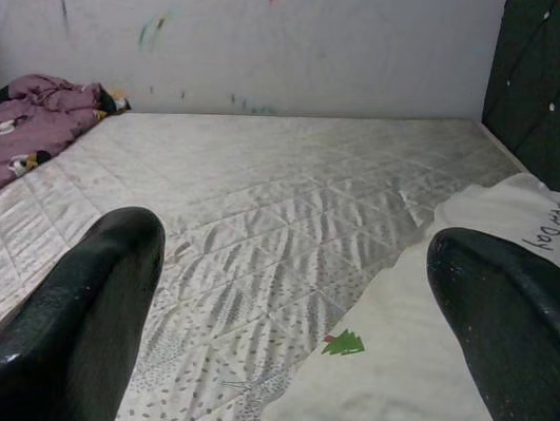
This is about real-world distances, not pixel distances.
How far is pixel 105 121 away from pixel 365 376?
128.4 centimetres

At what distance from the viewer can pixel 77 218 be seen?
860mm

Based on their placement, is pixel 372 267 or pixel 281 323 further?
pixel 372 267

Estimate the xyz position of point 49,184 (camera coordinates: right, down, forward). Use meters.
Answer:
(-0.551, -0.063, 1.007)

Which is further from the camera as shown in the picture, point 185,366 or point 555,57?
point 555,57

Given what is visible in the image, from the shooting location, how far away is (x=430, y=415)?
344 mm

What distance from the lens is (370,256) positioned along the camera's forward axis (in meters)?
0.74

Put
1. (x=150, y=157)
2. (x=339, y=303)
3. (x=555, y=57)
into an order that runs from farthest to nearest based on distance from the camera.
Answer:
(x=150, y=157) > (x=555, y=57) > (x=339, y=303)

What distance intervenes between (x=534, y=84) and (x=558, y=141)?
187 millimetres

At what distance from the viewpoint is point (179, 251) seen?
2.472ft

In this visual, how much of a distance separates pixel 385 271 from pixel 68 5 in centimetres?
139.1

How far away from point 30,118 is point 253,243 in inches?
38.29

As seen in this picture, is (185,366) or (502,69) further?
(502,69)

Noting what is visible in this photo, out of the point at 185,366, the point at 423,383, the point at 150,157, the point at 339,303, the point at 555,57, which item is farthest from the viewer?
the point at 150,157

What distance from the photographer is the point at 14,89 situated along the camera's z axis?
1.45 meters

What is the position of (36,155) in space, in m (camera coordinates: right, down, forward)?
(-0.640, -0.144, 1.107)

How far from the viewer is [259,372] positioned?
1.730 ft

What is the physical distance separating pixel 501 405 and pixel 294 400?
365 mm

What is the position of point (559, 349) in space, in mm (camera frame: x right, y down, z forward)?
(40, 20, 62)

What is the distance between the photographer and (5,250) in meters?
0.77

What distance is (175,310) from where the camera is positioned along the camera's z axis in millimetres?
625

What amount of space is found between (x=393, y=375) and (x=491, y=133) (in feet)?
3.45

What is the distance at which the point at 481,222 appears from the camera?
554 millimetres
